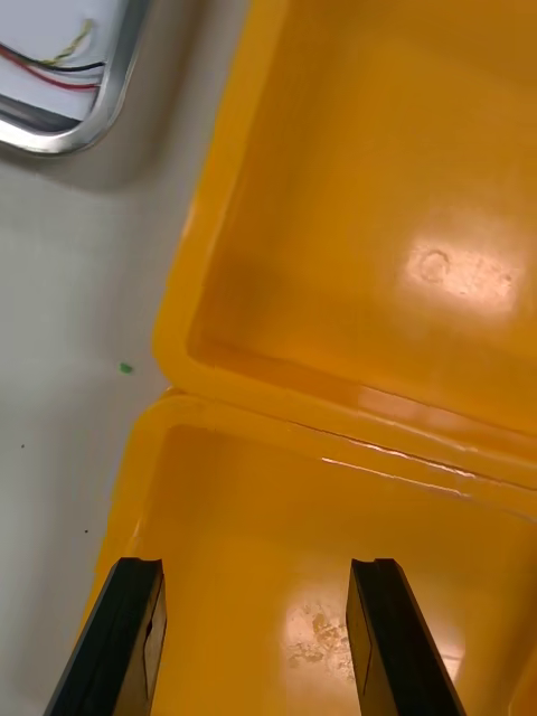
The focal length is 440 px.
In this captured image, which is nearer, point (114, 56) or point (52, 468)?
point (114, 56)

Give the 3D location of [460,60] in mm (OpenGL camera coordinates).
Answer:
(118, 174, -256)

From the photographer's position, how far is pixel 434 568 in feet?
1.007

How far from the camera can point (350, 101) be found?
254mm

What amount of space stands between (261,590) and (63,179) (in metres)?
0.286

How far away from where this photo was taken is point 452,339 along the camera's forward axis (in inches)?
11.09

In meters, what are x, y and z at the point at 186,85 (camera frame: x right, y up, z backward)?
(-0.041, 0.153, -0.245)

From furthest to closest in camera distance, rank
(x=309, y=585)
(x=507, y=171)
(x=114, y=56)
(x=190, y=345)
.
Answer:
(x=309, y=585) > (x=507, y=171) > (x=114, y=56) > (x=190, y=345)

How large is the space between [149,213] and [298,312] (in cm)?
10.5

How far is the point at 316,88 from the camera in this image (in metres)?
0.251

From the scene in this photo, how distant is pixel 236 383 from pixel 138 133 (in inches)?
6.10

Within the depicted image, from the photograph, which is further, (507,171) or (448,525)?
(448,525)

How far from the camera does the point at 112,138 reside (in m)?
0.246

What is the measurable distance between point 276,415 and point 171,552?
5.56 inches

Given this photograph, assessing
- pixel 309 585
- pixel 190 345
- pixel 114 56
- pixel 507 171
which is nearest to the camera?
pixel 190 345

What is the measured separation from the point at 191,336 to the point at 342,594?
0.720 ft

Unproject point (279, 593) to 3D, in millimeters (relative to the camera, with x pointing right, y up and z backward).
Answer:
(14, -161, -299)

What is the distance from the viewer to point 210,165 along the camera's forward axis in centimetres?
19.2

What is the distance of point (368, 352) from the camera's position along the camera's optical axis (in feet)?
0.912

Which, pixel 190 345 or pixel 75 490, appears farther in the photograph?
pixel 75 490

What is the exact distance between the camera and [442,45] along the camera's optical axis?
0.831 feet

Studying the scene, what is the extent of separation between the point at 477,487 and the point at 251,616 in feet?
0.582

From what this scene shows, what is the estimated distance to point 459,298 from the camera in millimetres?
278
